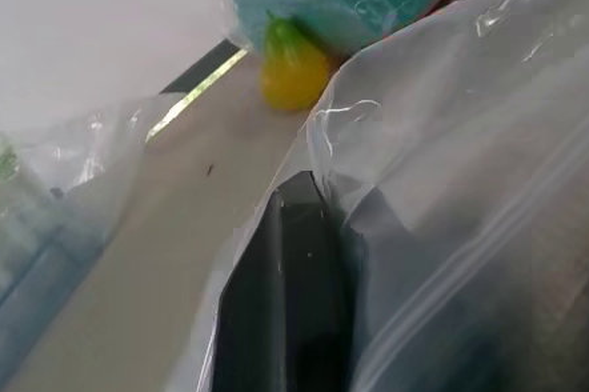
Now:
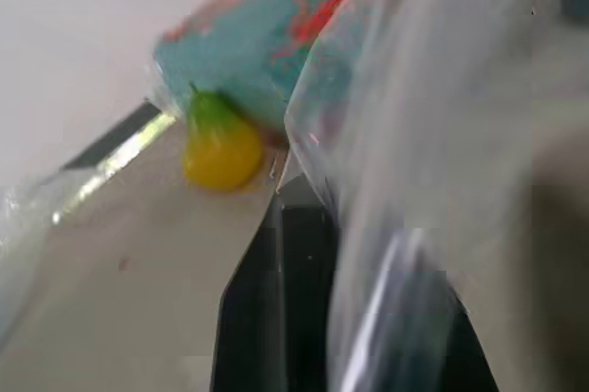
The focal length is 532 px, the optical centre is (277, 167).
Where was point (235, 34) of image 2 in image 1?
out of view
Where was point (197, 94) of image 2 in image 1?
[273, 19]
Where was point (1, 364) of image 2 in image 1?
[113, 252]
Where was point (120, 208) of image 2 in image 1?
[202, 129]
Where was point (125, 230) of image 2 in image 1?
[210, 144]
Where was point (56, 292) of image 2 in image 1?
[153, 196]
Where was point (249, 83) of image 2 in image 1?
[322, 7]
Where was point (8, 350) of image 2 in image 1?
[117, 241]
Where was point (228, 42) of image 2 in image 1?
out of view
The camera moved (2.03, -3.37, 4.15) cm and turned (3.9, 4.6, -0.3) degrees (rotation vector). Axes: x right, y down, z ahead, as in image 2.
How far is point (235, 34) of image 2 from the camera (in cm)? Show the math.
Same point in image 1: out of view, so can't triangulate
Estimated depth ~ 35.5 cm
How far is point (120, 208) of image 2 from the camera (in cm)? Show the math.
Same point in image 1: (202, 129)
Lens distortion: small
With the camera's turn undone = (202, 129) rotated by (-3.9, -4.6, 0.3) degrees = (158, 164)
Disparity in y = 164 - 208 = -44 px
Pixels from centre = 164 - 167 = -3 px
Depth = (focal length * move down - pixels from centre * move ahead) / disparity = (532 * (-3.37) - (-3) * 4.15) / (-44) = (-1792.84 - (-12.45)) / (-44) = -1780.39 / (-44) = 40.5 cm
